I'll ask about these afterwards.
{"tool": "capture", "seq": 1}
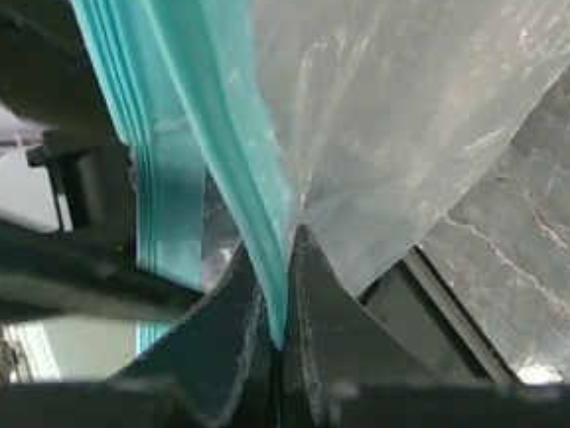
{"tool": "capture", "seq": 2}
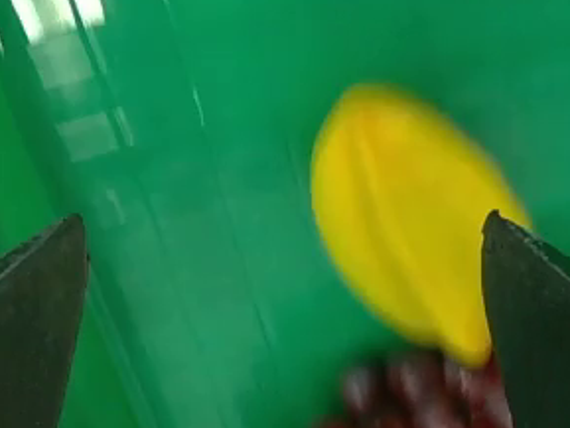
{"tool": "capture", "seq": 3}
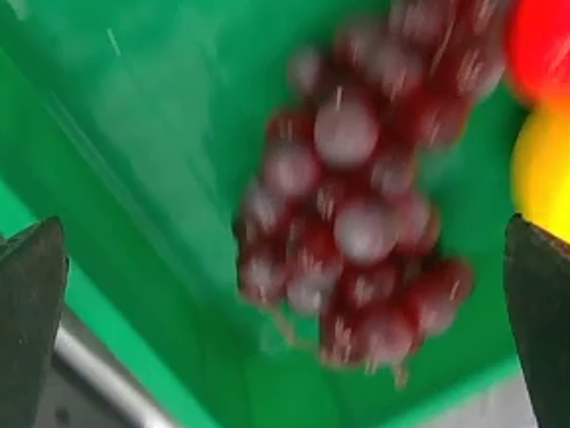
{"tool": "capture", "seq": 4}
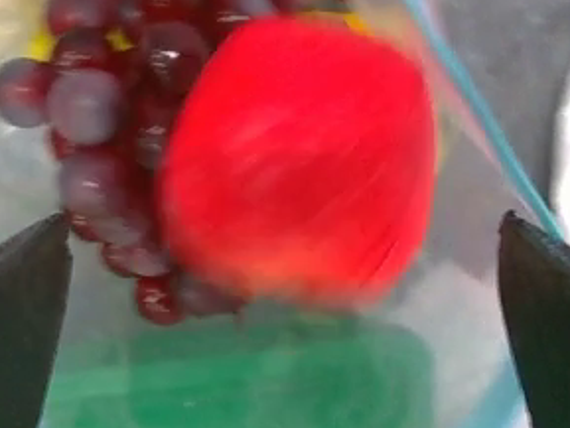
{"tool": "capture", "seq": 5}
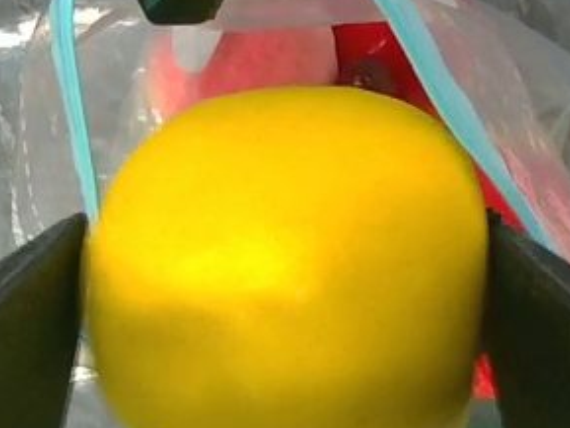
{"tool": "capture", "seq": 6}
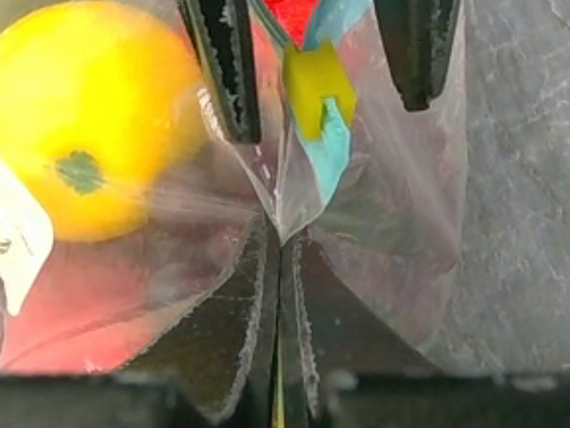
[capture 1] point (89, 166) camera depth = 383 millimetres
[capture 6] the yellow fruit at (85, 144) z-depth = 230 millimetres
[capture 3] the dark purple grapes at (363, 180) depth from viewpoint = 245 millimetres
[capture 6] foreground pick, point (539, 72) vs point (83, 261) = point (83, 261)
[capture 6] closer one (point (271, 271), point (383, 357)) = point (383, 357)
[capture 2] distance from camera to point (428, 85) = 251 millimetres
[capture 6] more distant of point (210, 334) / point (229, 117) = point (229, 117)
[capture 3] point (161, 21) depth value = 255 millimetres
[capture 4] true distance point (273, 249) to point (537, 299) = 62 millimetres
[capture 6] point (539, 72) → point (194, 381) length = 390 millimetres
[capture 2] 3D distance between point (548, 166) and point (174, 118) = 133 millimetres
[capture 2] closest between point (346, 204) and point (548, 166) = point (346, 204)
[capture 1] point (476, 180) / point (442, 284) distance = 60 millimetres
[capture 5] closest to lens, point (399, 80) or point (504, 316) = point (504, 316)
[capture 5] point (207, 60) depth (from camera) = 266 millimetres
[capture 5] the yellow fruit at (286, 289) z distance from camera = 115 millimetres
